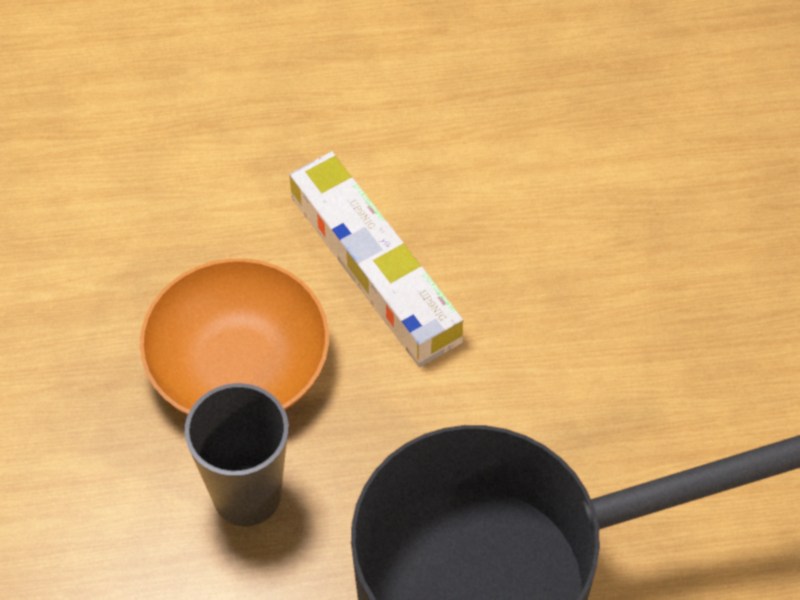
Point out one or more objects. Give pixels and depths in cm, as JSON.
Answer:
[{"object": "bowl", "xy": [234, 332], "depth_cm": 156.7}]

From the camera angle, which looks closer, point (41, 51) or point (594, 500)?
point (594, 500)

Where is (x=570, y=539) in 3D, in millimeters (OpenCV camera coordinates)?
(124, 174, 1467)

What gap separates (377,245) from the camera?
157.0 centimetres

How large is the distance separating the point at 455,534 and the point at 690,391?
218 mm

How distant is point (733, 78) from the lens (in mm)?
1698

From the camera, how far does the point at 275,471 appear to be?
1420 millimetres

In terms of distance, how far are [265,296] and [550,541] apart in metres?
0.294

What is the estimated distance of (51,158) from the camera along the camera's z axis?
165.7 cm

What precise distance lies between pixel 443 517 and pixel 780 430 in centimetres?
26.5

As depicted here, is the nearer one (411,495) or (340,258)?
(411,495)

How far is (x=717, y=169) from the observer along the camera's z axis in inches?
64.96

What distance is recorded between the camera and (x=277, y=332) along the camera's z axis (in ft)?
5.141

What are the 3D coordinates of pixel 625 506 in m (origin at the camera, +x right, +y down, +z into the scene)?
(0.155, 0.142, 1.388)

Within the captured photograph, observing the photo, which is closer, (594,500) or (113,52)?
(594,500)

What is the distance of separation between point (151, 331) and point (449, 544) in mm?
280

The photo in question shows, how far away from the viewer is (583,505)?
4.613 ft

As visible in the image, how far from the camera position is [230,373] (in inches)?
60.98
